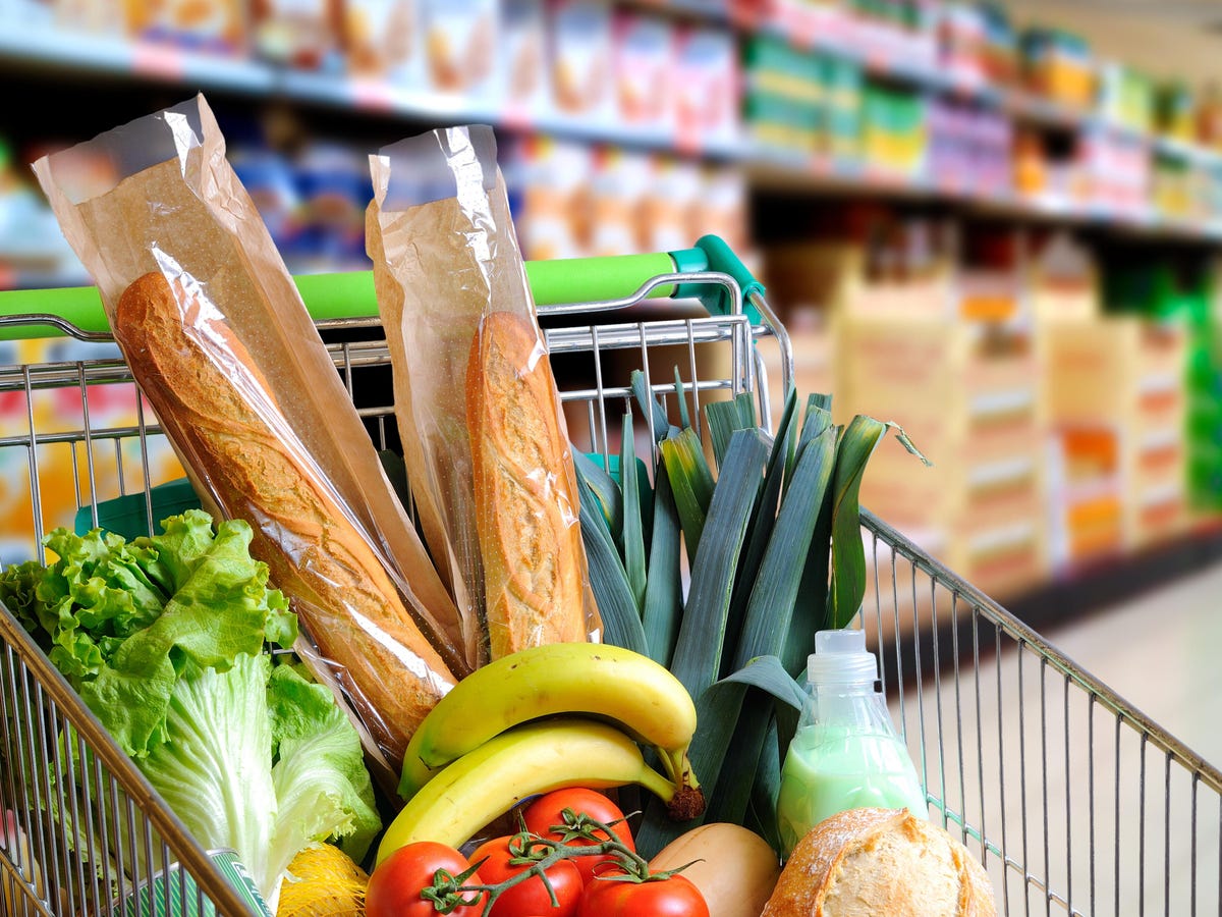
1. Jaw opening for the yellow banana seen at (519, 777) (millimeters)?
My estimate is 44 mm.
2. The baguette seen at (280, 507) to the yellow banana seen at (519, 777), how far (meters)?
Around 0.245 m.
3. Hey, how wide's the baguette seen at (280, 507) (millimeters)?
Close to 57 mm.
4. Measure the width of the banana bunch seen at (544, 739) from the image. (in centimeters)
I'd put it at 9.0 cm.
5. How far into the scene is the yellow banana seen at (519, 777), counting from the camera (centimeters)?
I'd estimate 116.8 cm.
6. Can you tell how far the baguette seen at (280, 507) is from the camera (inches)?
About 48.6 in.
